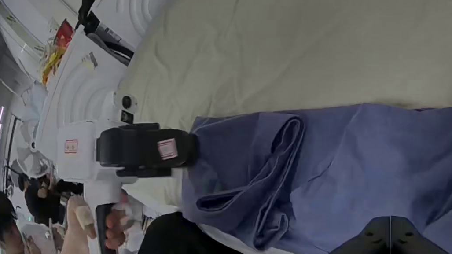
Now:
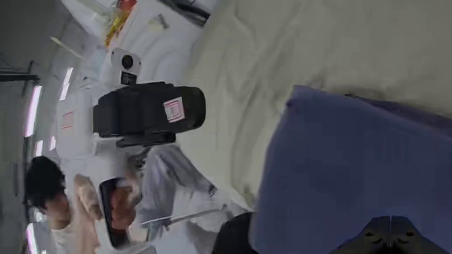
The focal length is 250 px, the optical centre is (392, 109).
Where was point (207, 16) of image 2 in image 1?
[131, 54]
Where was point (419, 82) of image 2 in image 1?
[262, 95]
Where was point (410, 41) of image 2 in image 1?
[261, 69]
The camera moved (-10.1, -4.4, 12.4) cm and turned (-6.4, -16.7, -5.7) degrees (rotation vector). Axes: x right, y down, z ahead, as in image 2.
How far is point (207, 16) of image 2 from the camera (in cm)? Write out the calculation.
Match in image 1: (131, 54)
Lens distortion: too large to triangulate
Depth by eye ~ 95.0 cm
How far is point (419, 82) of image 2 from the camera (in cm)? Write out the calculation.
Match in image 1: (262, 95)
Lens distortion: too large to triangulate
Depth by eye ~ 22.3 cm
